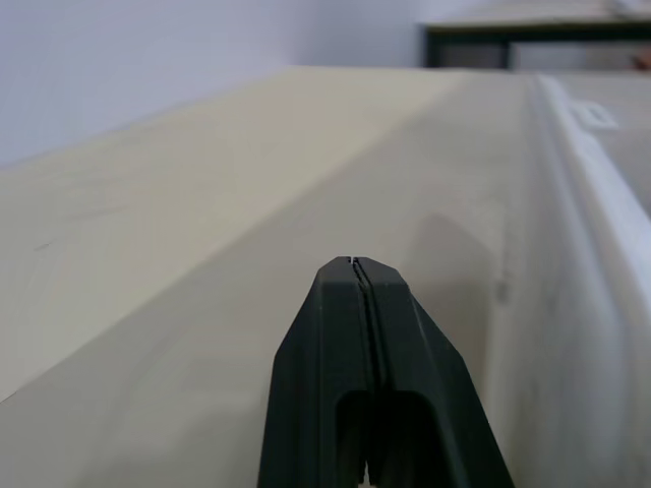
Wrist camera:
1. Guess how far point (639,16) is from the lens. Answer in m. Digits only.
0.879
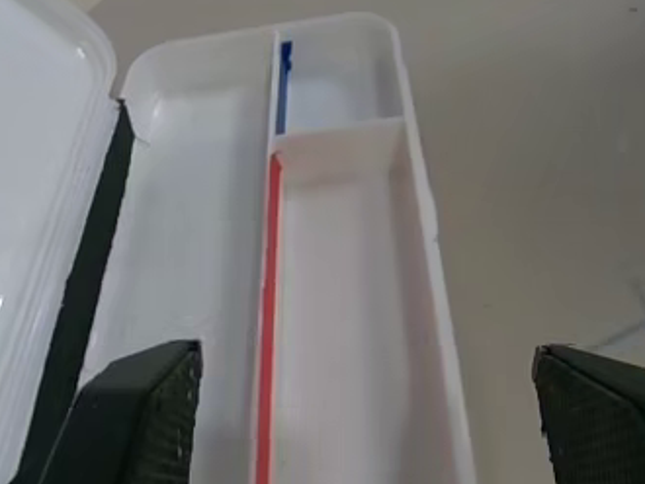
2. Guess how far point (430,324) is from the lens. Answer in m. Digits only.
0.171
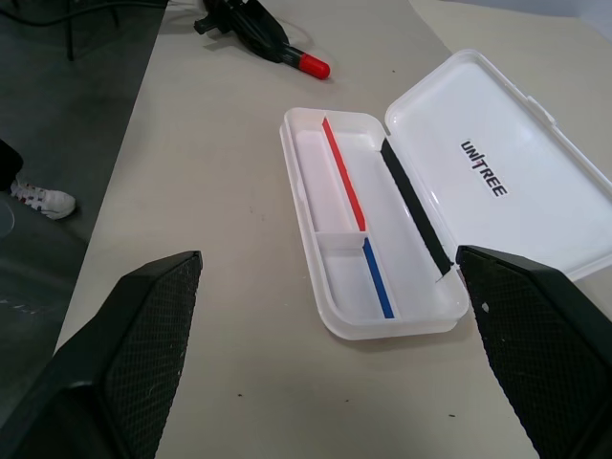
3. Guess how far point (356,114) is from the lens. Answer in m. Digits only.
0.323
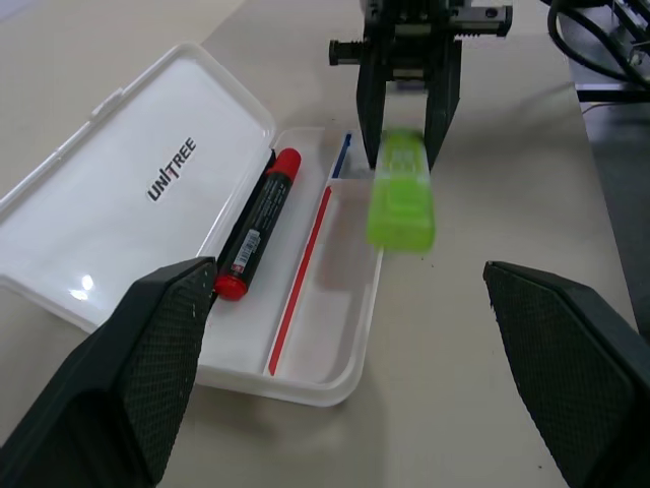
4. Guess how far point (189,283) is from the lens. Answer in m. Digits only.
0.086
